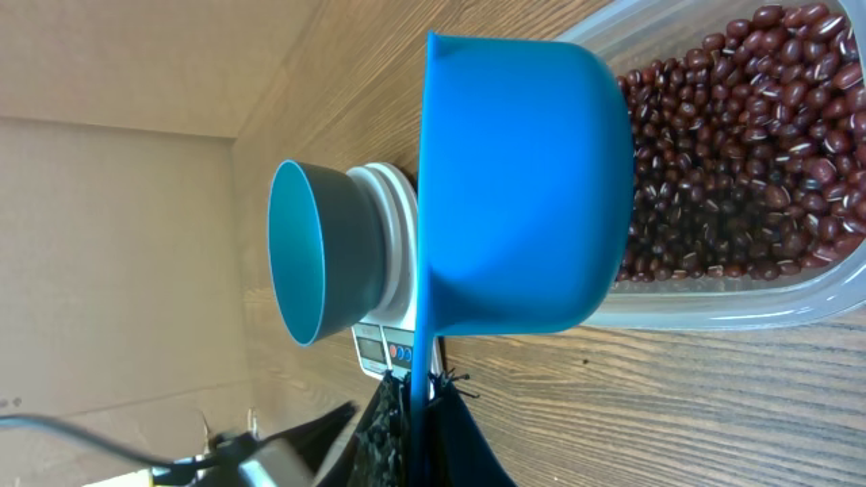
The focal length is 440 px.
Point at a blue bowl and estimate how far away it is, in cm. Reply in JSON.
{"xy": [326, 241], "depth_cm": 32.7}
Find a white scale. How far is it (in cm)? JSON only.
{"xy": [383, 333], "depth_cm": 43.9}
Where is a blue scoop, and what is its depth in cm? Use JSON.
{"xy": [528, 161], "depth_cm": 8.9}
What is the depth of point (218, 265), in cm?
109.8
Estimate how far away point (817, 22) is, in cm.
13.5
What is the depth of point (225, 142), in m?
1.109
